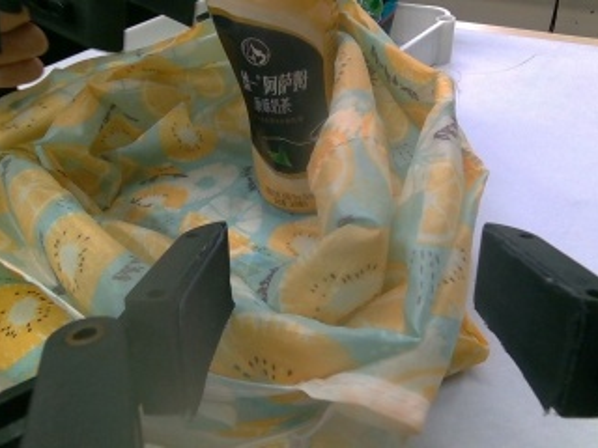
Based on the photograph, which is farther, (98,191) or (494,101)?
(494,101)

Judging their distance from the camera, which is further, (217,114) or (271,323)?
(217,114)

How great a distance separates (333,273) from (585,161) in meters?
0.224

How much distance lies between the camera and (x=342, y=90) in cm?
15.8

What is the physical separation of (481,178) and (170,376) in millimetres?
128

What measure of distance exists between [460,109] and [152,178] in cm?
22.9

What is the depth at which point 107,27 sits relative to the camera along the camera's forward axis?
17.1 centimetres

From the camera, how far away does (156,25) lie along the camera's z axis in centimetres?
46.8

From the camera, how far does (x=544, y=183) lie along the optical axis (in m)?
0.231

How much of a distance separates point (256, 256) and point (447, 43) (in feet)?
0.874

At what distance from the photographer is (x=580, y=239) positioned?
0.199 meters

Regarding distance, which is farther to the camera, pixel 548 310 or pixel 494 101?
pixel 494 101

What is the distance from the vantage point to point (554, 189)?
0.227 metres

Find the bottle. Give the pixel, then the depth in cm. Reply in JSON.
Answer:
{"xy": [277, 103], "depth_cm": 19.4}

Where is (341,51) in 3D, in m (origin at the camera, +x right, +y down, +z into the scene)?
(0.019, -0.076, 0.177)

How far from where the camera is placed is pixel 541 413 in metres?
0.147

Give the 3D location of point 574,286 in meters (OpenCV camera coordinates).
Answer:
(0.048, 0.011, 0.068)

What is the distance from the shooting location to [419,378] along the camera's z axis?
0.084 meters
